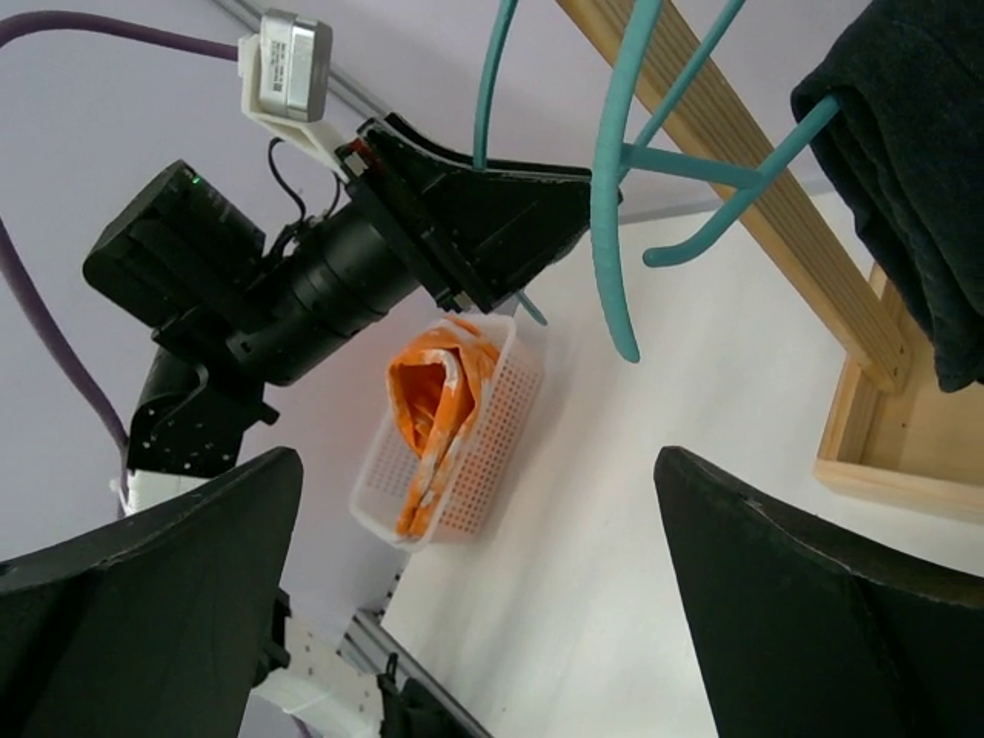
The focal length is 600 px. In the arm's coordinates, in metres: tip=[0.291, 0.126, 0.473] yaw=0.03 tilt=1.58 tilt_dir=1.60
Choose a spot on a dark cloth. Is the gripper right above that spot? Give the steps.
Dark cloth: at (900, 154)
Where the gripper would land: (977, 721)
Gap right in the picture ≈ 0.114 m (measured parallel to the ground, though from here the point appears left of the landing spot)
Gap up in the picture ≈ 0.095 m
Picture right, in the arm's axes = (cos(yaw), sin(yaw)) = (cos(0.03), sin(0.03)) = (1.000, 0.030)
Picture up, in the arm's axes = (-sin(yaw), cos(yaw)) = (-0.030, 1.000)
Move = gap right · picture right + gap up · picture up = 0.114 · (1.000, 0.030) + 0.095 · (-0.030, 1.000) = (0.111, 0.098) m
Goal = tip + move = (0.291, 0.126) + (0.111, 0.098) = (0.402, 0.224) m
Length of the move = √(0.111² + 0.098²) = 0.148 m
Lined up (within 0.02 m)? 0.148 ≥ 0.02, so no
